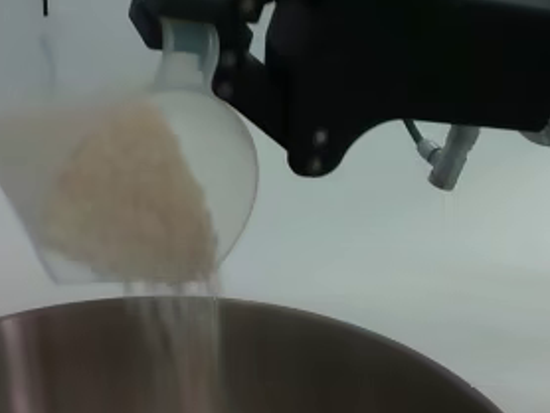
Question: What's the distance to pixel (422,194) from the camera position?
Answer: 29.0 in

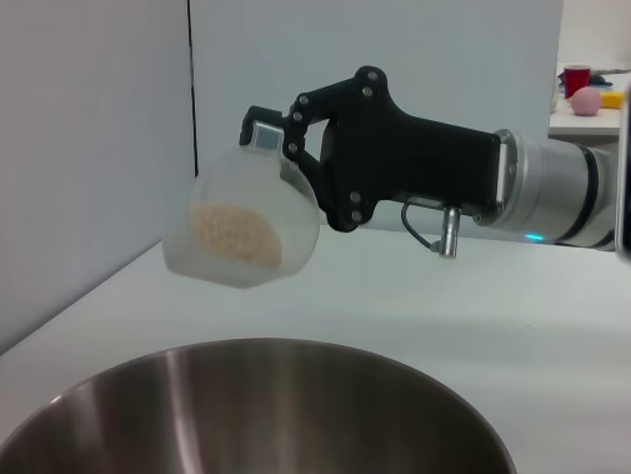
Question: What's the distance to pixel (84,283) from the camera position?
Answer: 27.6 in

